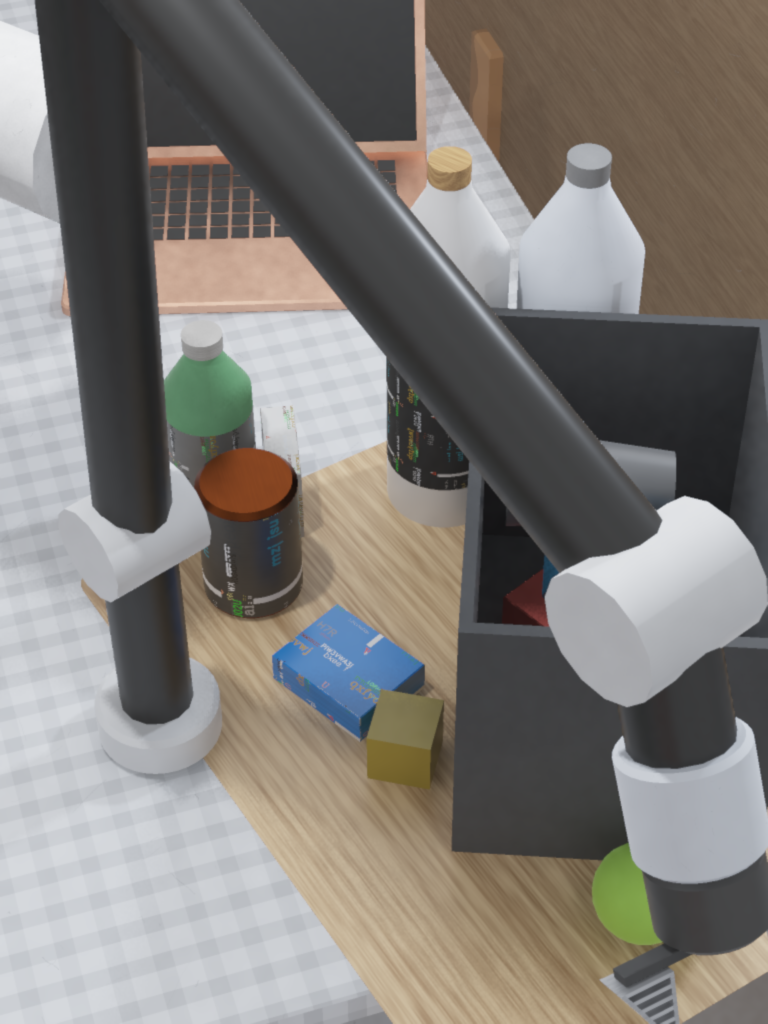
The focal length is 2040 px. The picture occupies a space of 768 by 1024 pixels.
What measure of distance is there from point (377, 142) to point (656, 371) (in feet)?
1.839

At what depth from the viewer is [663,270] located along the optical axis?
222.4cm

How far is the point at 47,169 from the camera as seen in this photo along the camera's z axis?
116.0cm

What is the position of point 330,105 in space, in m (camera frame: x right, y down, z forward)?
(-0.049, -0.375, 1.882)

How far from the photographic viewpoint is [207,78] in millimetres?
914

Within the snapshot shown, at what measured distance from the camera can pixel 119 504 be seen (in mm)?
1235

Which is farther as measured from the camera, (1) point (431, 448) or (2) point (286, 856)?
(1) point (431, 448)

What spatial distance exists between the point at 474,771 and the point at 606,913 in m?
0.121

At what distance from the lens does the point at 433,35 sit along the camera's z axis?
284.7cm

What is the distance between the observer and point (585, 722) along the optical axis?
124.9cm

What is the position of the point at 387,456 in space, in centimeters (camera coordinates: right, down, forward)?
(0.3, -4.3, 156.5)

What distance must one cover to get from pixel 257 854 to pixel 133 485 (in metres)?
0.285

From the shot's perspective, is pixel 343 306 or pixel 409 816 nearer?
pixel 409 816

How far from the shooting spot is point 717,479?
58.95 inches

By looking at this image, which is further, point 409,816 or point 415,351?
point 409,816

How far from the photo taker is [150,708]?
137.6 cm

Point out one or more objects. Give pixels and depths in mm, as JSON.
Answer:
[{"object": "can", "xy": [251, 532], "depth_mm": 1433}, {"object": "box", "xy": [345, 669], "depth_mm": 1432}]

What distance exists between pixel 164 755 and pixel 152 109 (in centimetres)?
73.3
